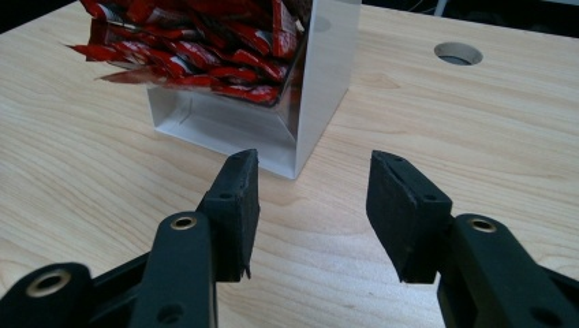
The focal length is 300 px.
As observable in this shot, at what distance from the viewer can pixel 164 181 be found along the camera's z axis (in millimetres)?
224

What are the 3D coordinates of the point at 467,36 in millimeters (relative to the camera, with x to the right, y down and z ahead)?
(212, -151, 349)

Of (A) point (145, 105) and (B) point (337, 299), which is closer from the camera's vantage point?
(B) point (337, 299)

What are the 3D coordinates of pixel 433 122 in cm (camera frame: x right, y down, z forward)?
(12.5, -3.6, 25.5)

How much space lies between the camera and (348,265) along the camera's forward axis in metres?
0.177

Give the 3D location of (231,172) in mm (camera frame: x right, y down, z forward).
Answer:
(-17, 3, 88)

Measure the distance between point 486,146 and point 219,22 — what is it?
0.717ft

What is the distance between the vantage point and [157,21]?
149 mm

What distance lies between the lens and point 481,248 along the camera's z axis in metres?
0.062

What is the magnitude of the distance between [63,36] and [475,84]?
0.497 metres

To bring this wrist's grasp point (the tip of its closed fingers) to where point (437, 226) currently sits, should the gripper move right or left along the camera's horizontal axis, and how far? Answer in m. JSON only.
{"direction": "right", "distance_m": 0.028}

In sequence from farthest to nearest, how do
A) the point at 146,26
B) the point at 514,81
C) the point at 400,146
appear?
1. the point at 514,81
2. the point at 400,146
3. the point at 146,26

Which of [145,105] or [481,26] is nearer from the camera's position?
[145,105]

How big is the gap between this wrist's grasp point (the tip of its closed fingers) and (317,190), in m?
0.102

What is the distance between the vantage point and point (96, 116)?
277 mm

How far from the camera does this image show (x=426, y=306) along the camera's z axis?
0.161m

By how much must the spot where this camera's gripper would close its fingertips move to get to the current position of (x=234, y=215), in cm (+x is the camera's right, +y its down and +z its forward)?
(-2.2, 0.6, -3.9)

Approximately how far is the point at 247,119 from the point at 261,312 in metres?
0.156

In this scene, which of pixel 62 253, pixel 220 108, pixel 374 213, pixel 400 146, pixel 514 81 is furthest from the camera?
pixel 514 81

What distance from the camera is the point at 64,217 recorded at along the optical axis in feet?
0.679

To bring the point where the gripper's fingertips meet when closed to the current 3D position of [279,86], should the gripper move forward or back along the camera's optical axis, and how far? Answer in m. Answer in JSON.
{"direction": "forward", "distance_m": 0.047}

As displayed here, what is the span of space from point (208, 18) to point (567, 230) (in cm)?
24.8

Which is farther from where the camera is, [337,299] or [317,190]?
[317,190]

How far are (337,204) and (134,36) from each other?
162 millimetres

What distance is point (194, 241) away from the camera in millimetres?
64

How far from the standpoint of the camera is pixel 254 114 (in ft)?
0.864

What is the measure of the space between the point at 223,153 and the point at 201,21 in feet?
0.361
